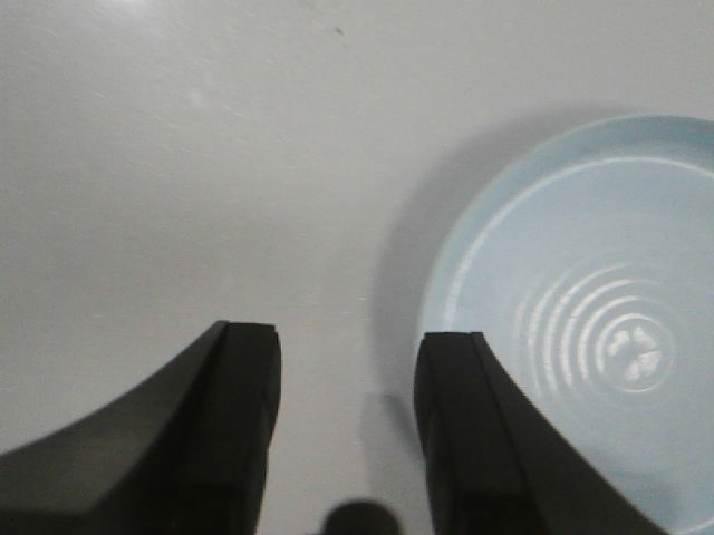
Q: Going by depth from the camera, is the spot at pixel <162, 417> the nearer one relative to the spot at pixel <81, 65>?
A: Yes
Q: How far is it from the spot at pixel <215, 152> over to the spot at pixel <203, 440>?
A: 6.0 inches
Q: Which is further off, the spot at pixel <184, 94> or the spot at pixel <203, 440>?
A: The spot at pixel <184, 94>
Q: Find the depth of the spot at pixel <215, 152>.
A: 8.4 inches
Q: Report the point-to-point distance between the spot at pixel <162, 417> and the spot at pixel <81, 65>.
A: 7.1 inches
Q: Between the spot at pixel <184, 94> and the spot at pixel <414, 222>, how far is it?
A: 4.0 inches
Q: What depth does the camera see the spot at pixel <414, 222> at?
A: 8.5 inches
Q: Please report the distance between the lens and the spot at pixel <252, 30>.
A: 8.3 inches
